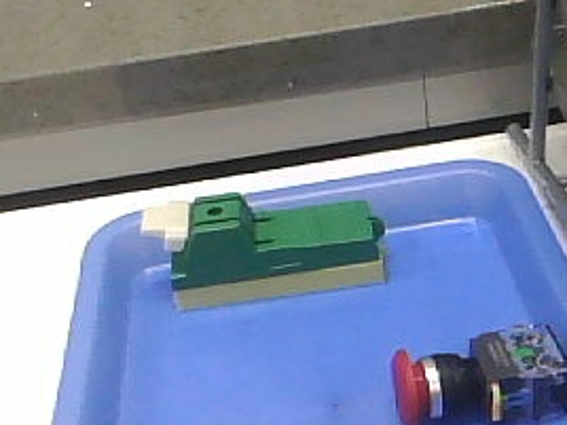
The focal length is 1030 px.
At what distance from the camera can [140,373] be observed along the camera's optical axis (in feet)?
1.793

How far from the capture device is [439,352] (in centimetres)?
52.5

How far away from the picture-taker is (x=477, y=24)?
2.139 ft

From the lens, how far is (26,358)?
0.577m

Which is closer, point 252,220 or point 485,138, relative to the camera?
point 252,220

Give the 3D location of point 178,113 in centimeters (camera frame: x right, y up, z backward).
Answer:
(-6.9, 6.6, -68.3)

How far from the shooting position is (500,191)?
1.947ft

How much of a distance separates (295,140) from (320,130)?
1.9 cm

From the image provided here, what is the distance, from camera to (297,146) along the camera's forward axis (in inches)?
27.81

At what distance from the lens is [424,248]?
23.56 inches

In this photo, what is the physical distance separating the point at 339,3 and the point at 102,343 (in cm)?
28.4

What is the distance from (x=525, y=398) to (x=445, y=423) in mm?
40

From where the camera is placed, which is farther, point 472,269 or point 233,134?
point 233,134

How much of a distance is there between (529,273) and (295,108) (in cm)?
21.6

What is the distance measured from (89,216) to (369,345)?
23.7cm

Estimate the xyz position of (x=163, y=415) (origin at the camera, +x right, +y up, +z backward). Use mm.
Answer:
(-59, -100, -518)

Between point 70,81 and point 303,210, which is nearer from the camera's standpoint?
point 303,210

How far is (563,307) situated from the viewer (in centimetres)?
49.7

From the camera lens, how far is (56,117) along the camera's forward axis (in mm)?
681

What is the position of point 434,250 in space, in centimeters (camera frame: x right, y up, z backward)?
(8.7, -2.2, -59.5)

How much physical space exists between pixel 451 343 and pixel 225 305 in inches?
5.12
